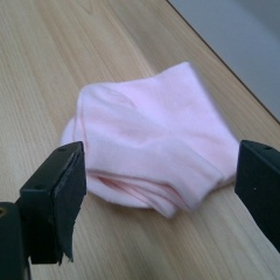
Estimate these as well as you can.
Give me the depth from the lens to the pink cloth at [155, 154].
Somewhere near 14.3 centimeters.

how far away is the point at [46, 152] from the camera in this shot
Depth: 16.2 centimeters.

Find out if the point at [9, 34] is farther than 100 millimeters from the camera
yes

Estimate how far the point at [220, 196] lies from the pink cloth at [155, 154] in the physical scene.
Close to 4.6 centimeters.

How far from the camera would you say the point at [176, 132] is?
The camera is 15.5 centimeters from the point at [176, 132].

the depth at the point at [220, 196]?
14.8 centimeters from the camera.

